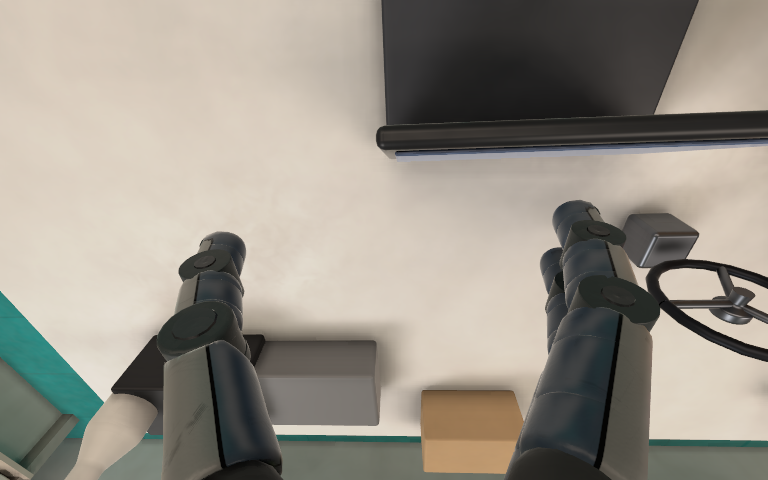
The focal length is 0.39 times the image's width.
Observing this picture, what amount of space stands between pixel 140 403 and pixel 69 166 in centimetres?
33.0

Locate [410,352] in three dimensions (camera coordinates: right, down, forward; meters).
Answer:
(0.045, 0.190, 0.533)

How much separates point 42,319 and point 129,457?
102.56 inches

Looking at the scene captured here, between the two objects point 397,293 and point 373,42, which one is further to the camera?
point 397,293

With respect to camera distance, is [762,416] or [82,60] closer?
[82,60]

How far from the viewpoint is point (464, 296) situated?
0.461 metres

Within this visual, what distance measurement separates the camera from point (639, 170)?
0.351m

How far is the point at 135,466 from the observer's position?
2.224 meters

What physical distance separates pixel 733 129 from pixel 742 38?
0.233 meters

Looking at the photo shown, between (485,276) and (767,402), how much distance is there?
626 millimetres

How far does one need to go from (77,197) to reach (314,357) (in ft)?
1.231

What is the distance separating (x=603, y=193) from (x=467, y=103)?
0.202 metres

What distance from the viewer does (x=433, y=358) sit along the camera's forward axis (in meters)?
0.540

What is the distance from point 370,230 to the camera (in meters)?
0.405

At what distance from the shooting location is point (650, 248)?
0.348 metres

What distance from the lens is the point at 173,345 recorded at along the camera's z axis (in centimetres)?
7.2

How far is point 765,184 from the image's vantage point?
35.5cm

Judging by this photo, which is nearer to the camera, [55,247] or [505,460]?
[55,247]

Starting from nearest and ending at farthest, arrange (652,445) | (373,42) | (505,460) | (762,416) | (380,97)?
(373,42) → (380,97) → (505,460) → (762,416) → (652,445)

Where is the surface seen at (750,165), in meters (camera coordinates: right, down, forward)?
(0.400, -0.081, 0.344)

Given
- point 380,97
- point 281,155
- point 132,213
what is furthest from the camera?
point 132,213

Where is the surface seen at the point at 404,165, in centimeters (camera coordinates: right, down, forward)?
(2.3, -8.4, 35.7)

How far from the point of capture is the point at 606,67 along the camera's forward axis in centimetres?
28.3
